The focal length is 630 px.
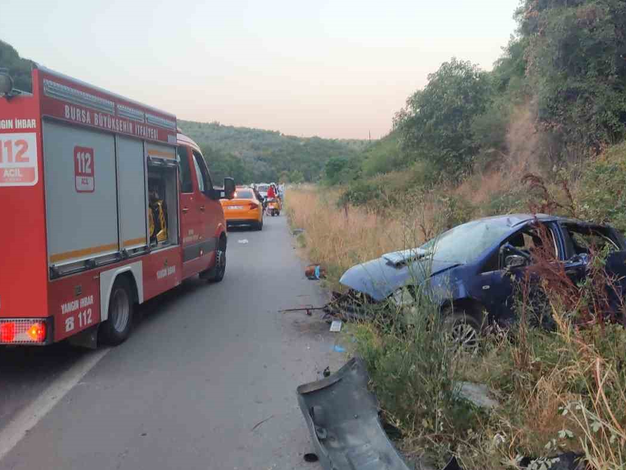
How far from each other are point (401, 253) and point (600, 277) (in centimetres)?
279

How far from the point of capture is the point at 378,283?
6.44m

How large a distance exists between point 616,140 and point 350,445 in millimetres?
12513

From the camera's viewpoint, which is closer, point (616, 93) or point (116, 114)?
point (116, 114)

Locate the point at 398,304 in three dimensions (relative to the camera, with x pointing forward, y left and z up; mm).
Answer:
(4865, -666, -539)

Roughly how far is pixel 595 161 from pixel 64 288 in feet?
36.7

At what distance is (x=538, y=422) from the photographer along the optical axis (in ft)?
12.5

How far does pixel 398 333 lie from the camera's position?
491 centimetres

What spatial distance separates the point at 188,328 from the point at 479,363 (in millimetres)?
4124

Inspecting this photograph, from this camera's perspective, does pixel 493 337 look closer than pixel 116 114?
Yes

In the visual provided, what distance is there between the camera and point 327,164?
49713 mm

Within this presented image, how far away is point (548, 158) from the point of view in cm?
1648

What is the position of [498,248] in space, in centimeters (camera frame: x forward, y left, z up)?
(634, -188, -14)

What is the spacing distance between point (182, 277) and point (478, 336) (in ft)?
16.8

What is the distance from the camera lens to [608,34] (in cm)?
1402

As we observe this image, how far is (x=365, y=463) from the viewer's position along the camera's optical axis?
394 cm

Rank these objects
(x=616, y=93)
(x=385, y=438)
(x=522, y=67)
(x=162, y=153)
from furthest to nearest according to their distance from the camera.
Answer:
1. (x=522, y=67)
2. (x=616, y=93)
3. (x=162, y=153)
4. (x=385, y=438)

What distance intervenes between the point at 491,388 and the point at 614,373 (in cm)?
144

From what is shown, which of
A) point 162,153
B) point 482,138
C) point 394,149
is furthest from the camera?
point 394,149

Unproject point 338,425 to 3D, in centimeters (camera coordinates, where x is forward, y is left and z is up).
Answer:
(438, -18, -133)

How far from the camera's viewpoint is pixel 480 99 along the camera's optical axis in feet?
77.9

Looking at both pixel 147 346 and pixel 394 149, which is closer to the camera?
pixel 147 346

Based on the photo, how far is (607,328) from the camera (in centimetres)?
413
